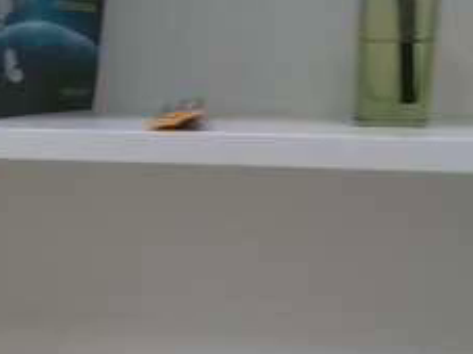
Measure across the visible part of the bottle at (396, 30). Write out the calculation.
True size ≈ 4.6 cm
Opposite edges: (362, 29), (437, 33)
Apparent size = √((437 − 362)² + (33 − 29)²) = 75 px
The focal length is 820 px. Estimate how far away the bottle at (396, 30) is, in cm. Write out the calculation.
Depth = focal length × true size ÷ apparent size = 820 × 4.6 ÷ 75 = 50.3 cm
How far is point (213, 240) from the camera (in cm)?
72.6
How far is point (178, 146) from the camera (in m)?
0.468
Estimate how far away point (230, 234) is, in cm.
72.1
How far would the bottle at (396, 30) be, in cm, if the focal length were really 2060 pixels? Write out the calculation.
Depth = focal length × true size ÷ apparent size = 2060 × 4.6 ÷ 75 = 126.3 cm
